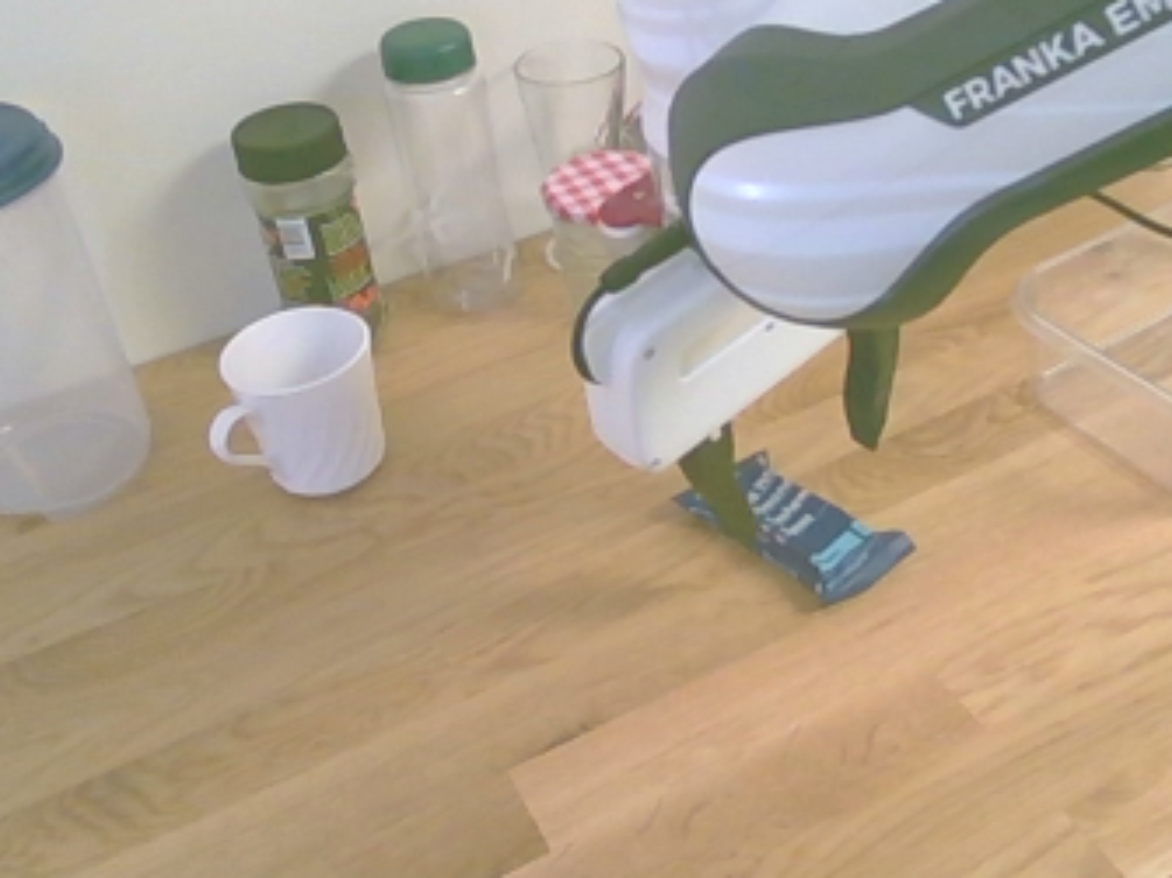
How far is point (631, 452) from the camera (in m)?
0.566
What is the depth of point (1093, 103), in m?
0.336
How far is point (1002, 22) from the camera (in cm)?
33.4
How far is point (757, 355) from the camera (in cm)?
58.8
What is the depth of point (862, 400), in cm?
68.5
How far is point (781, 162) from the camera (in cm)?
38.0
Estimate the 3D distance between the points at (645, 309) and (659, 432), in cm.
5.5
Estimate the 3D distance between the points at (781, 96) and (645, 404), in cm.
20.3
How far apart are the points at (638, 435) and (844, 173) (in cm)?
21.3
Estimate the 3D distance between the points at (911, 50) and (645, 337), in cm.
21.1
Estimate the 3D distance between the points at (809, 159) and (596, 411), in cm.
22.2
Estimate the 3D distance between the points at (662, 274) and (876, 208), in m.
0.184
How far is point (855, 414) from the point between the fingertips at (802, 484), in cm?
4.5
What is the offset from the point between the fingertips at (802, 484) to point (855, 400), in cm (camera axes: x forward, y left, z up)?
-0.1, -2.6, 4.2
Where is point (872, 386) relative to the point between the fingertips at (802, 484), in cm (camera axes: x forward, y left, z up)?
-1.9, -3.3, 4.9
